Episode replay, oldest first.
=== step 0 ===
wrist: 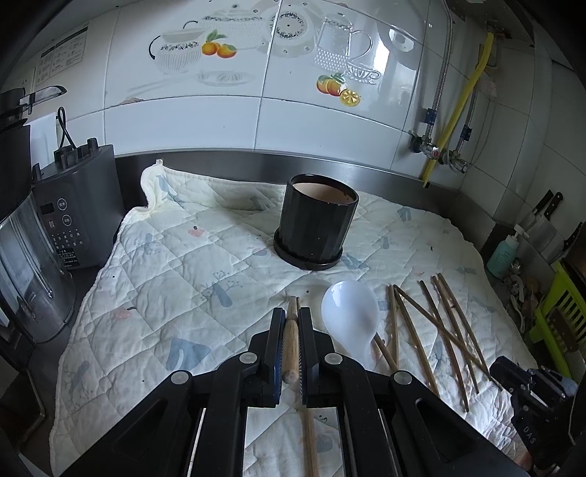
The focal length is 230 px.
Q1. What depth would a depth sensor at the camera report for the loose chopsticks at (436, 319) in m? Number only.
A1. 0.289

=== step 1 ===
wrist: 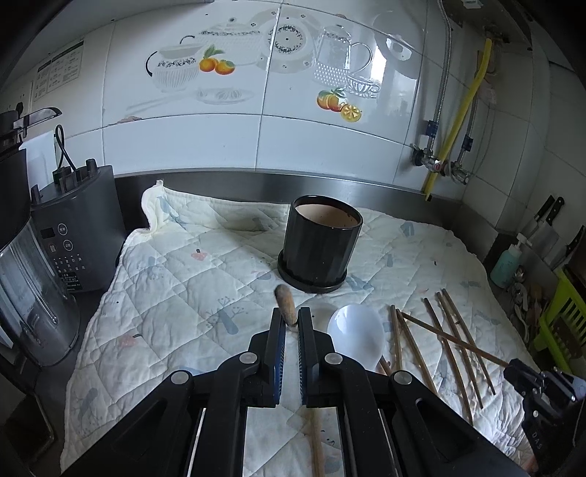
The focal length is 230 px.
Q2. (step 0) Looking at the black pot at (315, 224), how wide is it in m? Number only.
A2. 0.098

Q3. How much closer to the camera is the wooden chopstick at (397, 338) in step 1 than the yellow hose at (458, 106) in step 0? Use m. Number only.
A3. 0.077

